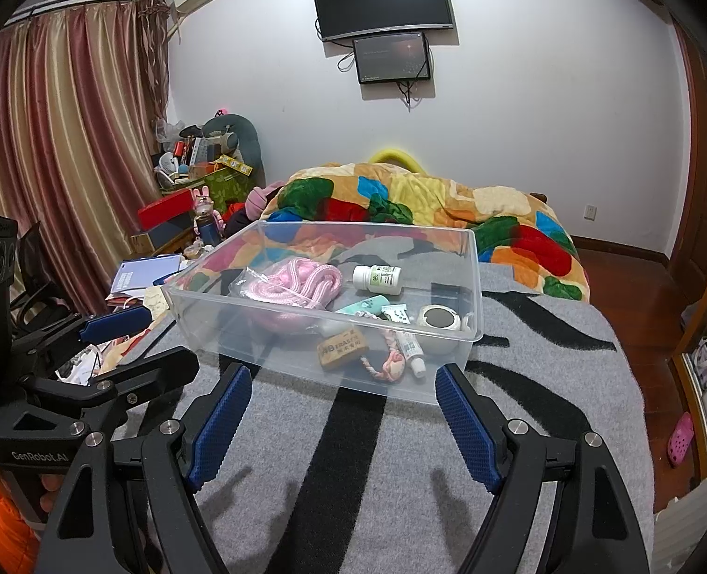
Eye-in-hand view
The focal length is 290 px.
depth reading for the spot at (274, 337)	20.3 cm.
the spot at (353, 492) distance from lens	14.0 cm.
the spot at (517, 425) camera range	7.1 cm.
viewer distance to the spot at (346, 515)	12.6 cm.
